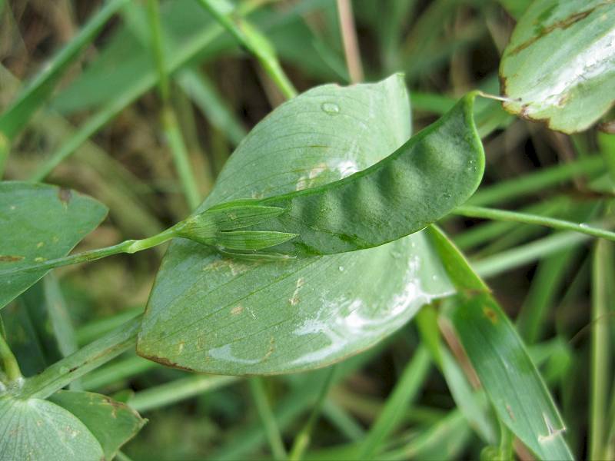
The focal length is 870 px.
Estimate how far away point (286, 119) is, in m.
0.085
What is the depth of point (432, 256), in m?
0.095
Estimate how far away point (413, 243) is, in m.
0.091
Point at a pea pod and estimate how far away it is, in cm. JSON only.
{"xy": [374, 196], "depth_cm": 7.8}
